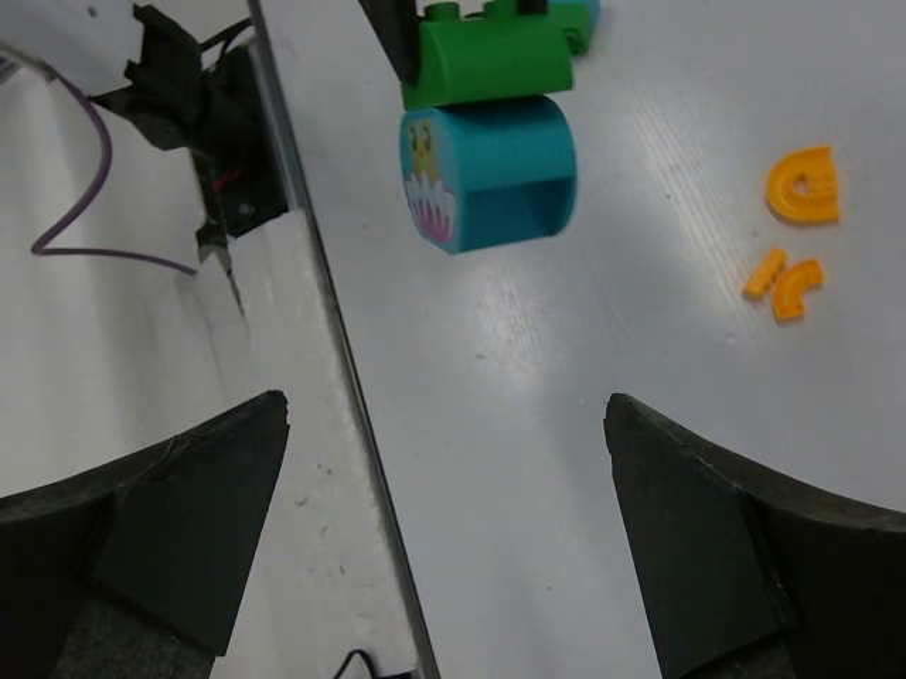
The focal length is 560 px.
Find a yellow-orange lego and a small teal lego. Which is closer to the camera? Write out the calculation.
Yellow-orange lego: pixel (772, 265), depth: about 35.0 cm
Small teal lego: pixel (489, 169), depth: about 13.3 cm
Depths: 13.3 < 35.0
Answer: small teal lego
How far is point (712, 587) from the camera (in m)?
0.086
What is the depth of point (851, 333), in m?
0.339
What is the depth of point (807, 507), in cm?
7.4
